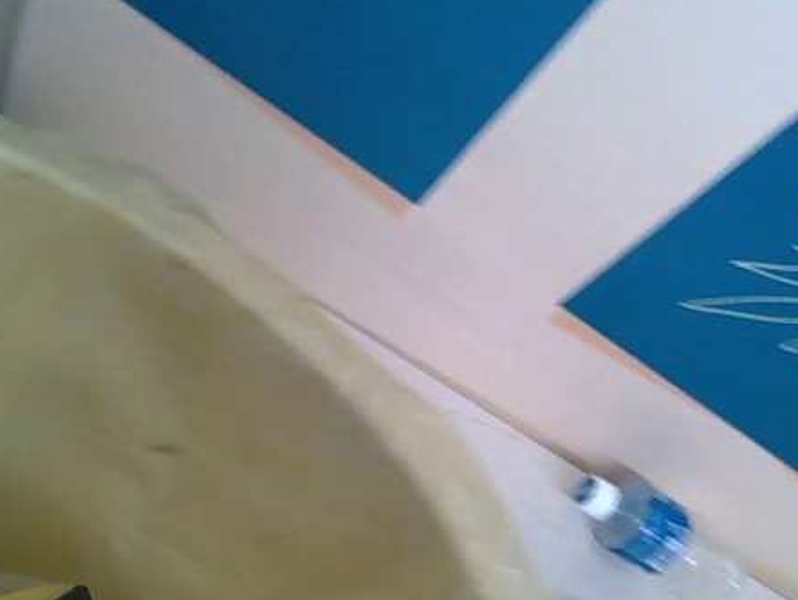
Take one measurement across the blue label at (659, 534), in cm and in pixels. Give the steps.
True size ≈ 6.0 cm
Edge pixels: (635, 565), (681, 507)
Size in the image = √((681 - 635)² + (565 - 507)²) = 74 px
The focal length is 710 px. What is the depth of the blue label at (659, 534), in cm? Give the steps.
Distance = focal length · true size / size in the image = 710 · 6.0 / 74 = 57.6 cm
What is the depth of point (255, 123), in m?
0.45
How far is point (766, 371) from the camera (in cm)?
51.7
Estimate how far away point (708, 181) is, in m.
0.42
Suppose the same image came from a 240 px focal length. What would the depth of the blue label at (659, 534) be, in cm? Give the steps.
Distance = focal length · true size / size in the image = 240 · 6.0 / 74 = 19.5 cm
